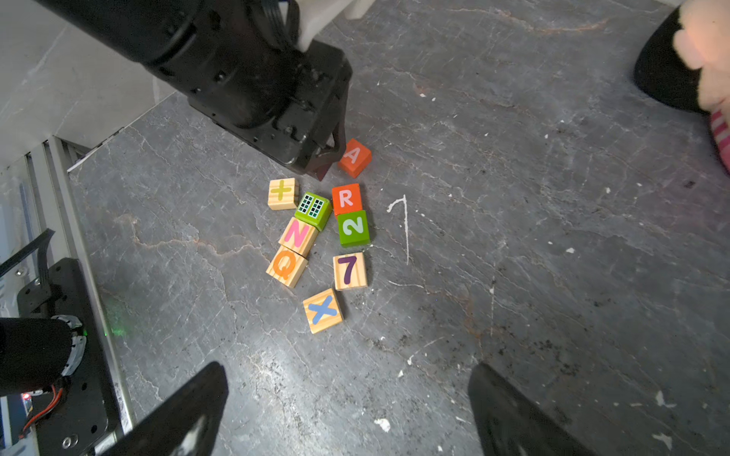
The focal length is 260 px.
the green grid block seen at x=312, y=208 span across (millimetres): 33
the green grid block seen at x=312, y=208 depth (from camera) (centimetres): 26
